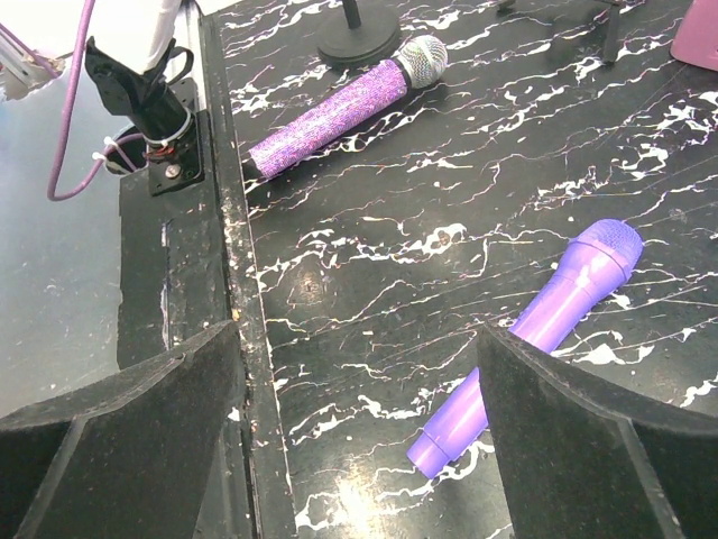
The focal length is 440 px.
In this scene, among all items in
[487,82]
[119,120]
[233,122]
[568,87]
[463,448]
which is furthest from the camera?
[119,120]

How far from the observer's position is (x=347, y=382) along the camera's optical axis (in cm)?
36.2

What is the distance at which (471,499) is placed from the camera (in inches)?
11.88

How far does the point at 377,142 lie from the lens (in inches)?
18.79

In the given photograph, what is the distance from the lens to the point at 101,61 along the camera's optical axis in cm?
43.8

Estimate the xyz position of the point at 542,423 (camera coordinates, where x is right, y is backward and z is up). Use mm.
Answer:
(40, -95, -33)

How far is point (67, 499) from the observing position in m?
0.07

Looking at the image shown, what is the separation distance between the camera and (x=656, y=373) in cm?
31.0

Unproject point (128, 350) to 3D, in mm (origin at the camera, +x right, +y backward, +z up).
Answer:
(-227, -428, -75)

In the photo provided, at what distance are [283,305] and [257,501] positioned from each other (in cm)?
16.3

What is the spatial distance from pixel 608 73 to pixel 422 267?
0.29 meters

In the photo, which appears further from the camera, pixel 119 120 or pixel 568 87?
pixel 119 120

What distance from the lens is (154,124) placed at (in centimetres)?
51.7

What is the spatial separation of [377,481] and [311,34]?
56.0 cm

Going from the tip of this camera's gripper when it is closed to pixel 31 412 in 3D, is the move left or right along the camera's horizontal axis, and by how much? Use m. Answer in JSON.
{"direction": "left", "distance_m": 0.056}

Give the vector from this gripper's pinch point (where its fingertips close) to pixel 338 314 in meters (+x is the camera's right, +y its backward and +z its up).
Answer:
(-0.017, -0.243, -0.017)

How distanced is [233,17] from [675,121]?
1.998 feet

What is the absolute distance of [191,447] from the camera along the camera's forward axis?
110 millimetres

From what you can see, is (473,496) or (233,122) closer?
(473,496)

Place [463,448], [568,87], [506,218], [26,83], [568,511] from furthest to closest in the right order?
1. [26,83]
2. [568,87]
3. [506,218]
4. [463,448]
5. [568,511]

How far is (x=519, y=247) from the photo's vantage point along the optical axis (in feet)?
1.25

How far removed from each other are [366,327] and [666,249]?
9.89 inches

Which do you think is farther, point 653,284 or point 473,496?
point 653,284

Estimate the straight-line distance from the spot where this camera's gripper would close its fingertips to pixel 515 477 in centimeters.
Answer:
6.5

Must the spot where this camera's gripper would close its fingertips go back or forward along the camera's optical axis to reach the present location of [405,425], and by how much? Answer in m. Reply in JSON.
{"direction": "forward", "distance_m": 0.186}

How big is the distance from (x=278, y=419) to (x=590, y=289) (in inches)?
10.28

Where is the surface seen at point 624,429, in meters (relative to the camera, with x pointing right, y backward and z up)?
(0.040, -0.066, -0.024)
